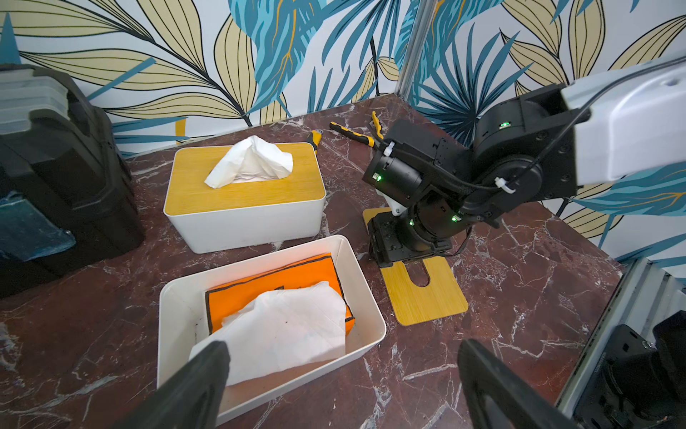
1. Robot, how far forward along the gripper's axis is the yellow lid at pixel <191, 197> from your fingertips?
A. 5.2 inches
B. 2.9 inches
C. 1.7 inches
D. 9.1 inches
D.
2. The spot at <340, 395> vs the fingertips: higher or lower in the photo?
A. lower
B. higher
A.
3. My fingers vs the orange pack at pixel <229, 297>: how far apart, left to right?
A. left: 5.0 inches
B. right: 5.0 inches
A.
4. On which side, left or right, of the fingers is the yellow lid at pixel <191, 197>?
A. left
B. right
A.
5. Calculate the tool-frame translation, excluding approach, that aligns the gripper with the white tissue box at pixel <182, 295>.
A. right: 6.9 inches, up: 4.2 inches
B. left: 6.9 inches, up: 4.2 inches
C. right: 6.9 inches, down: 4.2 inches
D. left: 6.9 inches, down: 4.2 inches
D.
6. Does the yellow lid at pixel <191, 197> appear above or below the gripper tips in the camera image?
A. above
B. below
A.
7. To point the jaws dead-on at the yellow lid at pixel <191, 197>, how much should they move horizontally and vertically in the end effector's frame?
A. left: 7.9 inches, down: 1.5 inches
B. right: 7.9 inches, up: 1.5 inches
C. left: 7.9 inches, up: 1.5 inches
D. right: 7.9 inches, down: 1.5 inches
A.
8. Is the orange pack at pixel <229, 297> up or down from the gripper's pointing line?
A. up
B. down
B.
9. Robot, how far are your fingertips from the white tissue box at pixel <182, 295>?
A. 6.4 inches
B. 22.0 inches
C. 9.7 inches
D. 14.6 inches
C.
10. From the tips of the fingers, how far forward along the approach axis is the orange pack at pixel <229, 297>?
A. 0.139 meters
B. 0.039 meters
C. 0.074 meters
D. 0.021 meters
A.
